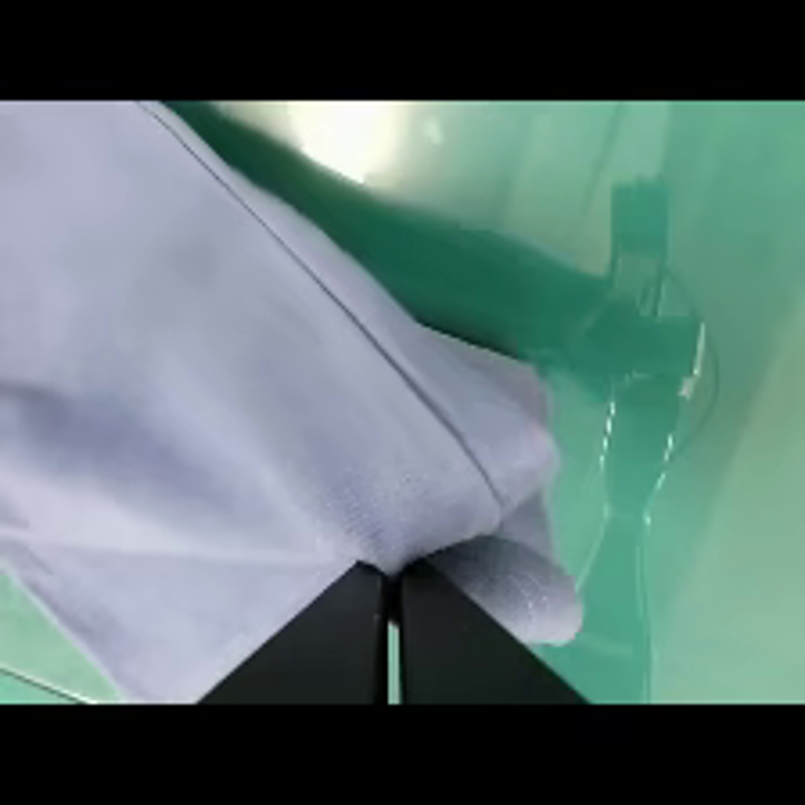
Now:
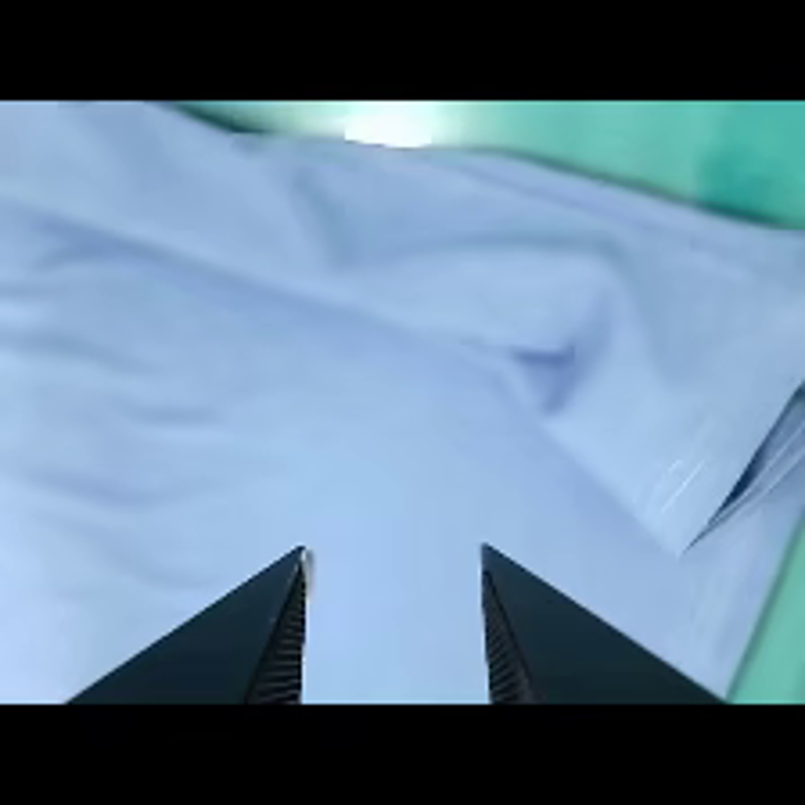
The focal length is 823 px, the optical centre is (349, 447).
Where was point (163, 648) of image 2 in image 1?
on the gripper
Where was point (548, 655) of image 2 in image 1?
on the gripper
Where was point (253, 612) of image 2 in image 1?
on the gripper
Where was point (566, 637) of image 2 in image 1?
on the gripper
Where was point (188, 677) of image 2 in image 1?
on the gripper
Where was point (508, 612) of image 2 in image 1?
on the gripper
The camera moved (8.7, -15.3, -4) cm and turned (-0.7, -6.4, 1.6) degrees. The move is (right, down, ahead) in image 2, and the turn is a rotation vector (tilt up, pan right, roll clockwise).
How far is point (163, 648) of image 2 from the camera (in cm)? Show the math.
Match in image 1: it moves with the camera, so can't triangulate
Estimated depth ≈ 11.9 cm
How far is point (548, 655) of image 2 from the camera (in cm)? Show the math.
Match in image 1: it moves with the camera, so can't triangulate
Estimated depth ≈ 12.9 cm
